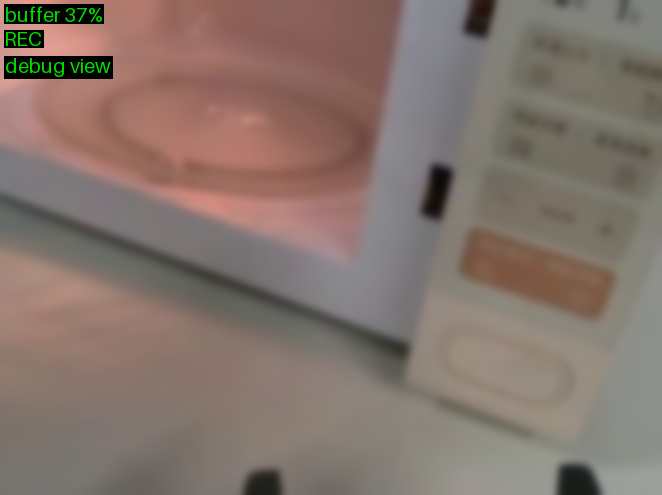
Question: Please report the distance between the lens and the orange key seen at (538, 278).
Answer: The scene depth at the orange key seen at (538, 278) is 27.4 centimetres.

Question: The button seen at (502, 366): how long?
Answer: Measured end to end, the button seen at (502, 366) is approximately 5.8 centimetres.

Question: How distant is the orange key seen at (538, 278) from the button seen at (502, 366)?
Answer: In the real scene, the button seen at (502, 366) and the orange key seen at (538, 278) are separated by 4.5 centimetres, point to point.

